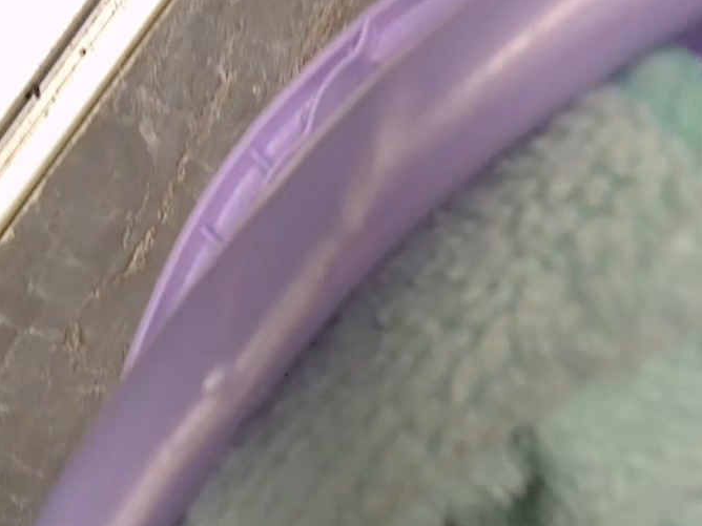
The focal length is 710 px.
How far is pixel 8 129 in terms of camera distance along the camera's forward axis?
0.232 metres

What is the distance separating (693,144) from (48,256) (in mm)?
233

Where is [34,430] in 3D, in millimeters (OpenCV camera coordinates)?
(-117, 57, 264)

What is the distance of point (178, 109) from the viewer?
0.804 feet

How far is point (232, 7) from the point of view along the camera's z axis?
240mm

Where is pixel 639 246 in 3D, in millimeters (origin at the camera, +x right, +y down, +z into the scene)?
(23, -1, 57)

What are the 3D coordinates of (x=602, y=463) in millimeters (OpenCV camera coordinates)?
(24, 18, 70)

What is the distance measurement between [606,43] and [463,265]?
2.1cm

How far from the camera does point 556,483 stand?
0.072m

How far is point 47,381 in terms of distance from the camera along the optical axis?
0.260 metres

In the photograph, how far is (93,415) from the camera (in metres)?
0.269

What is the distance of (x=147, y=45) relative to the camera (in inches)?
9.30

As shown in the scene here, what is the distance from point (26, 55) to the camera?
0.226 metres

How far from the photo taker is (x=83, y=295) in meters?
0.255
